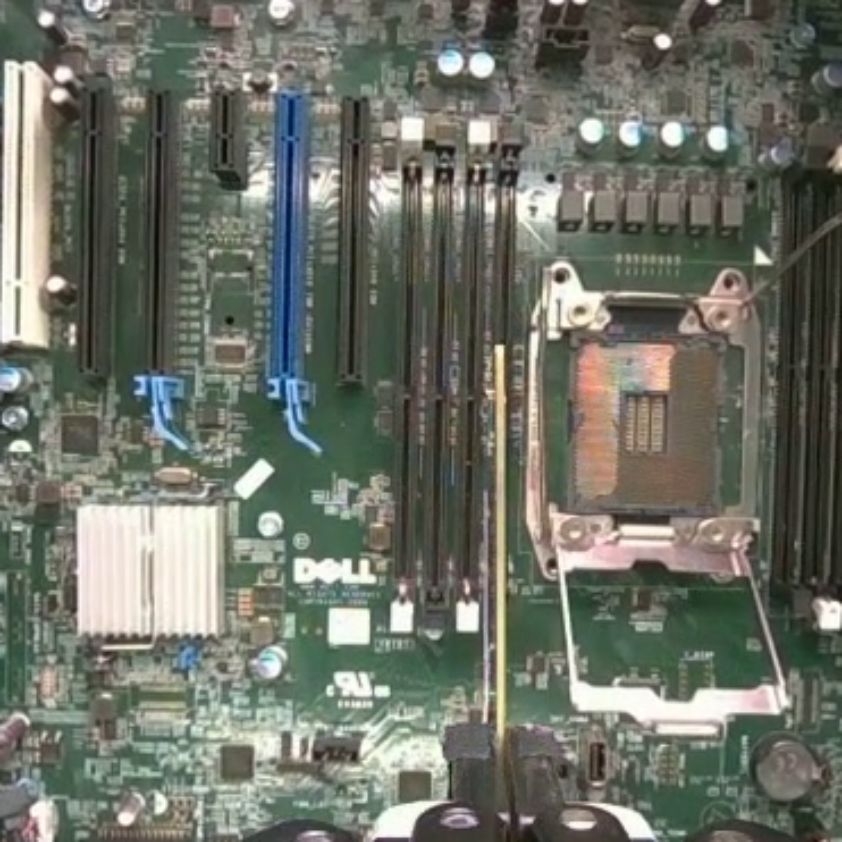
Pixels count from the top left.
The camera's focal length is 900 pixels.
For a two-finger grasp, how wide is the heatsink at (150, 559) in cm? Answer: Roughly 4.6 cm
